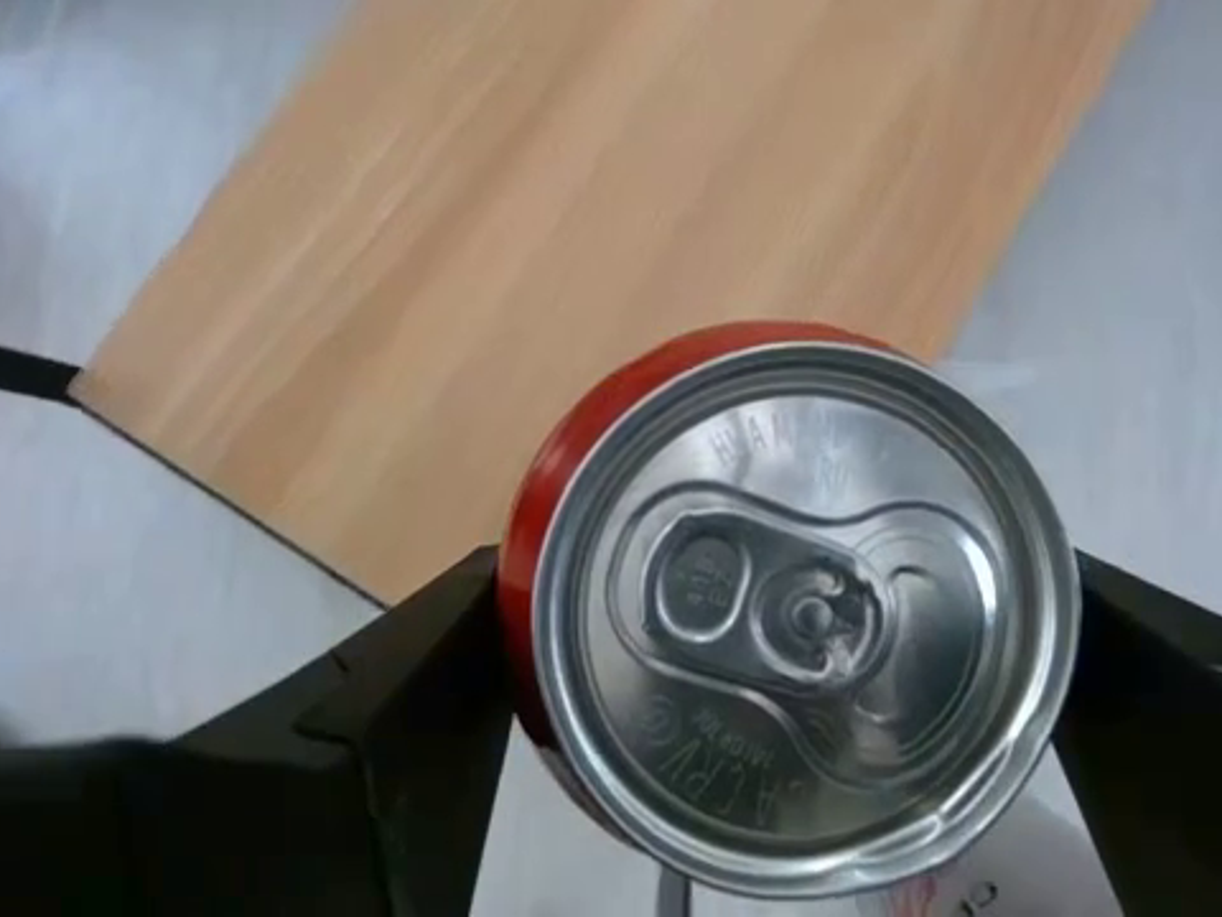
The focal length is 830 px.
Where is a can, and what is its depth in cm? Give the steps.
Location: (790, 569)
Endpoints: (633, 845), (937, 377)
Size in the image = √((937 − 633)² + (845 − 377)²) = 558 px
Physical size ≈ 5.9 cm
Depth = focal length × physical size ÷ size in the image = 830 × 5.9 ÷ 558 = 8.8 cm
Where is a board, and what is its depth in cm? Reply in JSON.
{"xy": [553, 179], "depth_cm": 23.1}
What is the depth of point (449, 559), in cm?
22.5
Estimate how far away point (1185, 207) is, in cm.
28.2
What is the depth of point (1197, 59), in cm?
28.8
